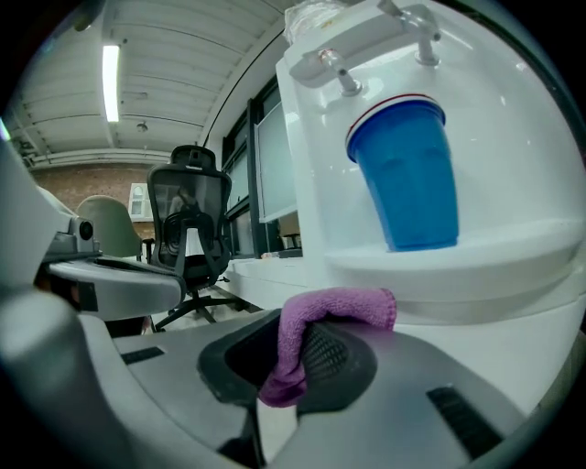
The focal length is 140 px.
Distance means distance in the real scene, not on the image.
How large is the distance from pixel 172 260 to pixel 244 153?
155.2cm

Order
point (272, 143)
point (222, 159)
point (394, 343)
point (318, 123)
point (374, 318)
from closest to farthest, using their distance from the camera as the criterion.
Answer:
1. point (394, 343)
2. point (374, 318)
3. point (318, 123)
4. point (272, 143)
5. point (222, 159)

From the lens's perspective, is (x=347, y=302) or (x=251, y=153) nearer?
(x=347, y=302)

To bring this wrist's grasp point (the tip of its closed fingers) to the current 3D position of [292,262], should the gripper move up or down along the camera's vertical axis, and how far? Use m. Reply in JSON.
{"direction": "down", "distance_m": 0.071}

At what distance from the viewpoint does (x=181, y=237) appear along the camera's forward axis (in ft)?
2.06

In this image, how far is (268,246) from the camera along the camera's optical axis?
1.35 meters

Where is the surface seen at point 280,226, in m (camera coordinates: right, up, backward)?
(-0.126, 0.117, -1.339)

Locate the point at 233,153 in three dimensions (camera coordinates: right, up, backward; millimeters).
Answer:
(-838, 1183, -1656)

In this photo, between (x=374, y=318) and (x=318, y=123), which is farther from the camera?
(x=318, y=123)

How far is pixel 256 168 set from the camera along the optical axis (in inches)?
53.32

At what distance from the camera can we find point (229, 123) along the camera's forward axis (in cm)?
172.4

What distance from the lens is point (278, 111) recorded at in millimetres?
1132

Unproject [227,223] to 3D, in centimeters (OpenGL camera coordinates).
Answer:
(-99.9, 22.5, -197.7)

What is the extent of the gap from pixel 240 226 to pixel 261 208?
68.3 centimetres

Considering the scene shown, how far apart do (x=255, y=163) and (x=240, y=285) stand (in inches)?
48.02

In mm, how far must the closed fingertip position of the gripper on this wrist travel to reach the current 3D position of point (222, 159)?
2590

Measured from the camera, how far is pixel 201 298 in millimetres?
848

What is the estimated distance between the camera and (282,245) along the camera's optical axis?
1.42 m

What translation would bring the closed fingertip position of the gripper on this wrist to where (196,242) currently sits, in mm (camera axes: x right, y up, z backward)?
(-517, 35, -554)

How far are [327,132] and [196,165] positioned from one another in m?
0.81

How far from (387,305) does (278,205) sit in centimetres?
118.1

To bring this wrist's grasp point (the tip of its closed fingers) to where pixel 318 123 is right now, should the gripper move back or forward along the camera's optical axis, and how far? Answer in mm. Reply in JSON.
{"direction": "forward", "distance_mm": 35}

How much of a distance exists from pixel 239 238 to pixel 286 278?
58.18 inches

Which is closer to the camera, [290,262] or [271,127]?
[290,262]

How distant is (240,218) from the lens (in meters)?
1.85

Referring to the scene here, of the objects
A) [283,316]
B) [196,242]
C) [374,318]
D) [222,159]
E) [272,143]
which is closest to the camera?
[374,318]

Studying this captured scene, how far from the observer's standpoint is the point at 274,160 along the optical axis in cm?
120.4
